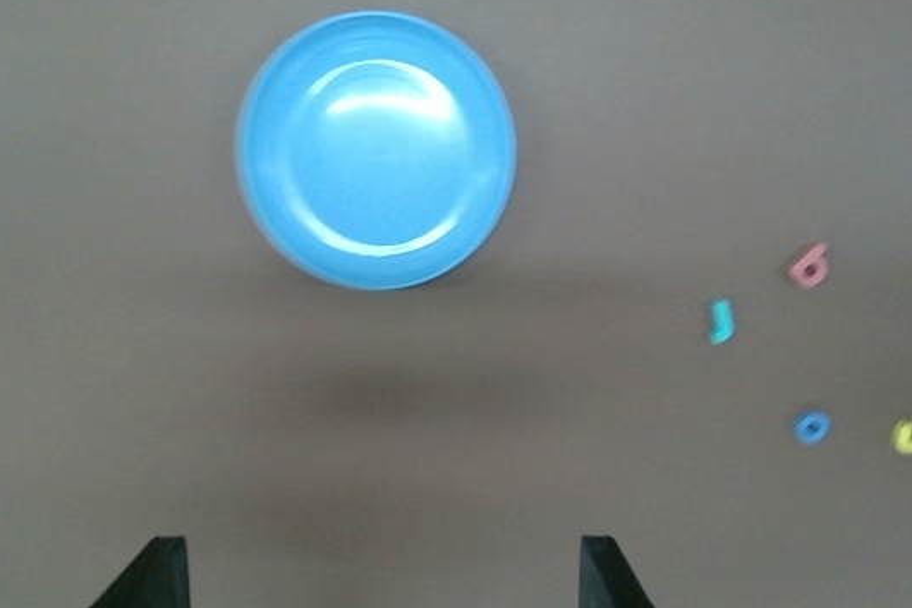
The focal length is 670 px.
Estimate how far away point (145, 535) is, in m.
0.573
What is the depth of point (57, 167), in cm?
50.6
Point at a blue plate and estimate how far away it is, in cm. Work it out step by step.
Location: (376, 150)
Edges: (236, 151), (516, 151)
Size in the image = 516 - 236 = 280 px
True size ≈ 20.4 cm
Depth = focal length × true size / size in the image = 670 × 20.4 / 280 = 48.8 cm
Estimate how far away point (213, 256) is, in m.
0.521
